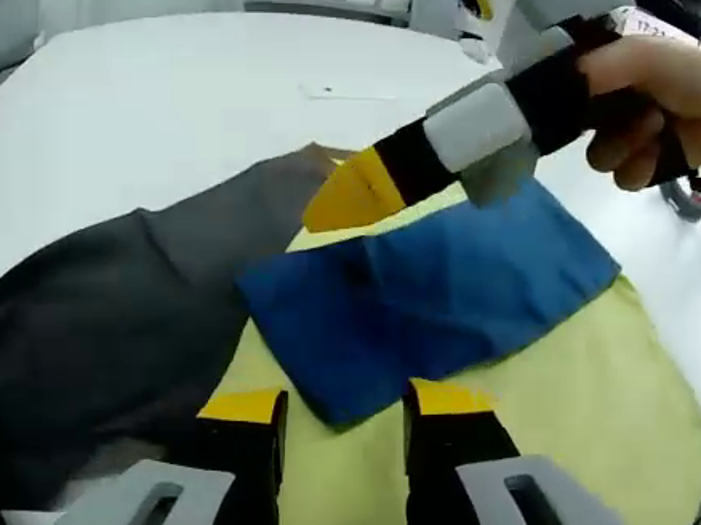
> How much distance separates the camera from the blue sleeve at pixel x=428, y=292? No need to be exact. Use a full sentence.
Along the camera's viewing axis, the blue sleeve at pixel x=428, y=292 is 7 inches out.
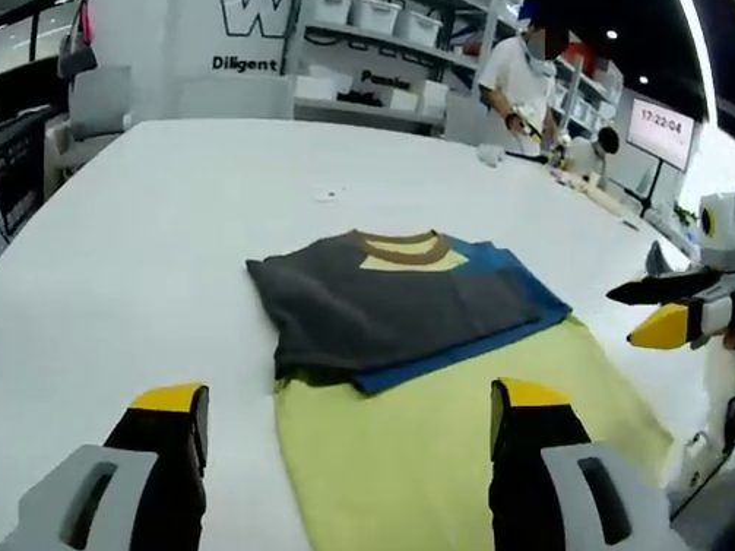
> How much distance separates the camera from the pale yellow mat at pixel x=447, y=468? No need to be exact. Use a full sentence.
Along the camera's viewing axis, the pale yellow mat at pixel x=447, y=468 is 7 inches out.
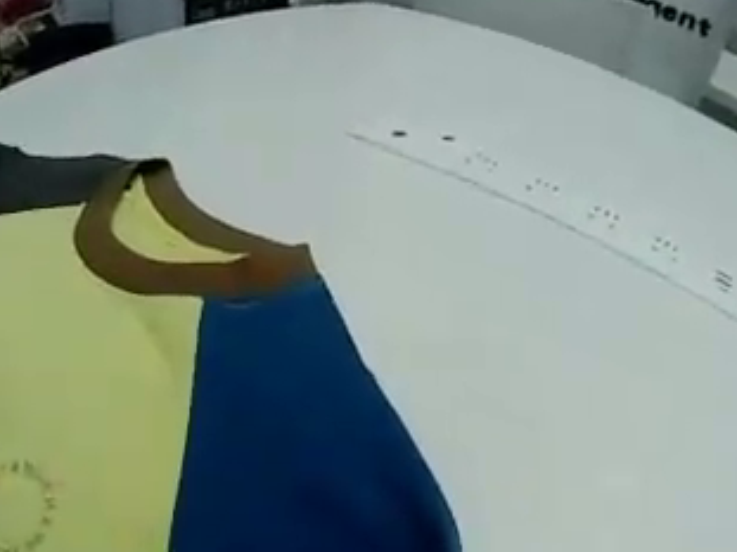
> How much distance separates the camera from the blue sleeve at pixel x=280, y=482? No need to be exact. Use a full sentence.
Along the camera's viewing axis, the blue sleeve at pixel x=280, y=482 is 5 inches out.
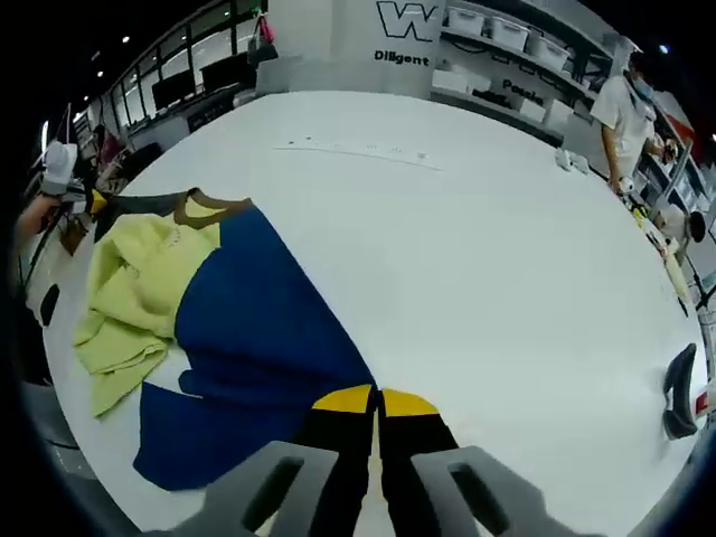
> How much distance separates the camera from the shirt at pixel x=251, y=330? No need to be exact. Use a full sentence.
Along the camera's viewing axis, the shirt at pixel x=251, y=330 is 6 inches out.
